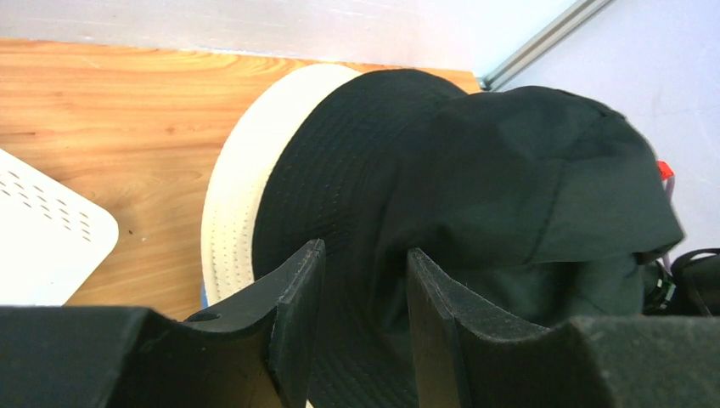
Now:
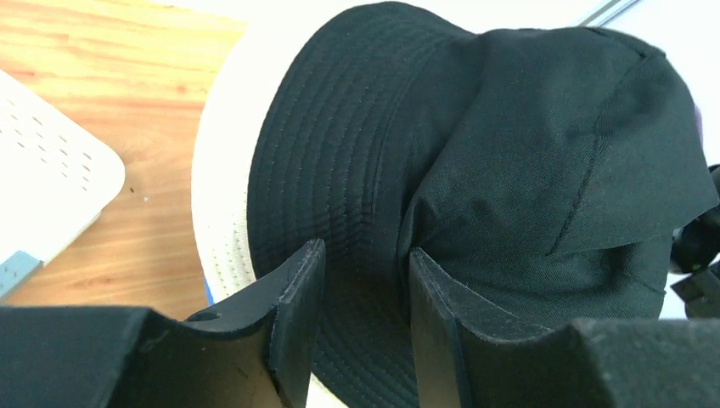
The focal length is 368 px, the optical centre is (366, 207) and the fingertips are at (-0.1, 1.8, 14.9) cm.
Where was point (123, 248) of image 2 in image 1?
[126, 287]
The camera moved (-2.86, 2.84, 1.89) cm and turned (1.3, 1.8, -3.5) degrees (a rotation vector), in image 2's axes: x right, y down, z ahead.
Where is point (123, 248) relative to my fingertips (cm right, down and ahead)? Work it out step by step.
Same point in image 1: (126, 287)
Lens distortion: small
Corrected for the turn = (126, 287) rotated by (-1.3, -1.8, 3.5) degrees = (103, 282)
Shift in y = 282 - 248 = 34 px
Pixels from centre = 282 - 207 = 75 px
Depth = (focal length × move down - pixels from centre × move ahead) / shift = (368 × 2.84 - 75 × 1.89) / 34 = (1045.12 - 141.75) / 34 = 903.37 / 34 = 26.6 cm
Right of the camera ≈ -17.8 cm
Down from the camera ≈ 3.0 cm
From the fingertips = (right, down, depth) - fingertips = (-17.8, 3.0, 26.6) - (-0.1, 1.8, 14.9) = (-17.7, 1.2, 11.7) cm
Would closing now pinch that exact spot? no
